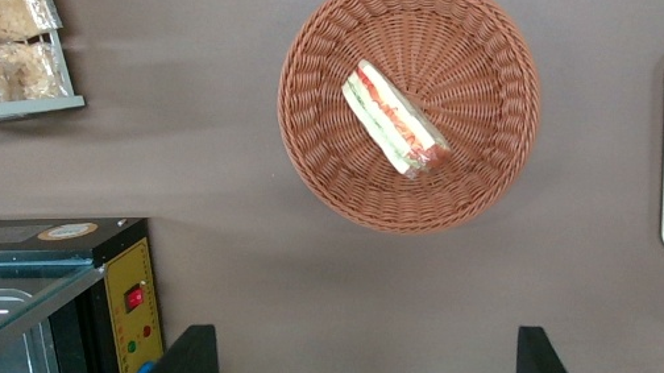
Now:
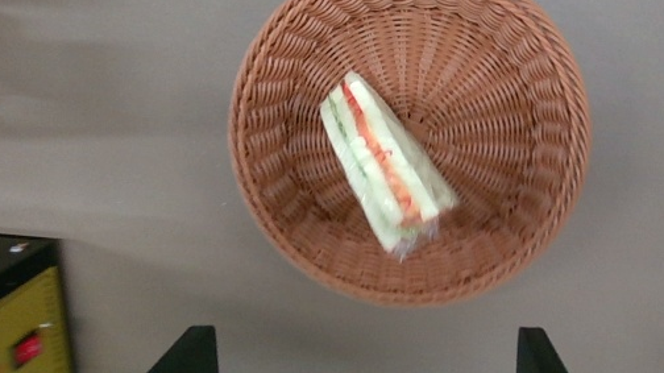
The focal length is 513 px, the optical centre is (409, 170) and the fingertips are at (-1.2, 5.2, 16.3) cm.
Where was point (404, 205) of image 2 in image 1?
[410, 141]
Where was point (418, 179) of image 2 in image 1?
[418, 124]
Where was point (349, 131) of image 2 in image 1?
[365, 100]
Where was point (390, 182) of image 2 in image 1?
[399, 127]
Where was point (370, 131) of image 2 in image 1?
[381, 96]
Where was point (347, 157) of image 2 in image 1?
[365, 117]
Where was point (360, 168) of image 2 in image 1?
[375, 122]
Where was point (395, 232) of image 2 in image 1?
[406, 160]
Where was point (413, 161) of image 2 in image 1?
[413, 114]
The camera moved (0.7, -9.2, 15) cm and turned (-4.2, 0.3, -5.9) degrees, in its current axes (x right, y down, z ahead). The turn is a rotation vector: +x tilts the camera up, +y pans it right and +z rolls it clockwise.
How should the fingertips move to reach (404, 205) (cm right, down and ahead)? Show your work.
Match in image 1: (410, 141)
Lens distortion: small
Without the rotation = (410, 141) rotated by (4.2, -0.3, 5.9) degrees = (412, 103)
Disparity in y = 103 − 205 = -102 px
Pixels from centre = 103 − 170 = -67 px
Depth = (focal length × move down − pixels from centre × move ahead) / disparity = (513 × (-9.2) − (-67) × 15) / (-102) = (-4719.6 − (-1005)) / (-102) = -3714.6 / (-102) = 36.4 cm
Right of the camera = (x − centre x) × depth / focal length = (404 − 409) × 36.4 / 513 = -0.4 cm
Down from the camera = (y − centre y) × depth / focal length = (205 − 170) × 36.4 / 513 = 2.5 cm
Offset = (right, down, depth) − fingertips = (-0.4, 2.5, 36.4) − (-1.2, 5.2, 16.3) = (0.8, -2.7, 20.1) cm
Is that point where the fingertips would close? no
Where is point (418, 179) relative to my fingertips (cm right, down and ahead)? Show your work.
Match in image 1: (418, 124)
Lens distortion: small
Without the rotation = (418, 124) rotated by (4.2, -0.3, 5.9) degrees = (422, 87)
Disparity in y = 87 − 179 = -92 px
Pixels from centre = 87 − 170 = -83 px
Depth = (focal length × move down − pixels from centre × move ahead) / disparity = (513 × (-9.2) − (-83) × 15) / (-92) = (-4719.6 − (-1245)) / (-92) = -3474.6 / (-92) = 37.8 cm
Right of the camera = (x − centre x) × depth / focal length = (418 − 409) × 37.8 / 513 = 0.7 cm
Down from the camera = (y − centre y) × depth / focal length = (179 − 170) × 37.8 / 513 = 0.7 cm
Offset = (right, down, depth) − fingertips = (0.7, 0.7, 37.8) − (-1.2, 5.2, 16.3) = (1.9, -4.5, 21.5) cm
Is that point where the fingertips would close? no
